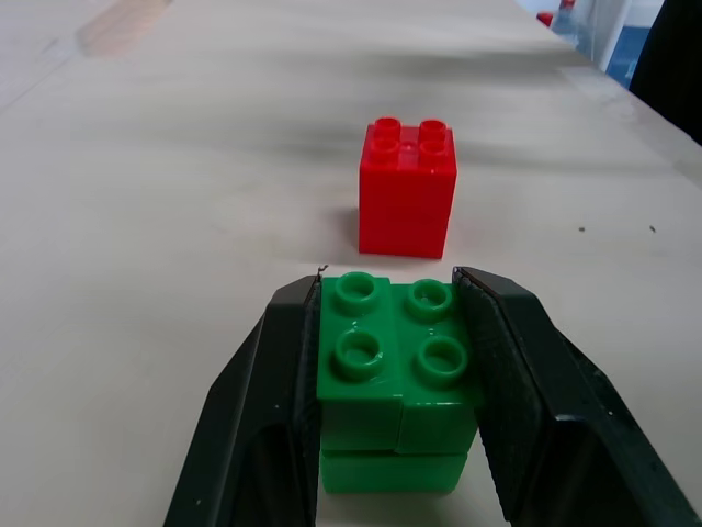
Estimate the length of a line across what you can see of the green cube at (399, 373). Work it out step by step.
Real size ≈ 4.3 cm
Endpoints: (398, 490), (400, 284)
Apparent size = sqrt((400 - 398)^2 + (490 - 284)^2) = 206 px
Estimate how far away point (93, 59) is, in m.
0.296
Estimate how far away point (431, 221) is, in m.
0.147
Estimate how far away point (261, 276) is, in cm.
14.7
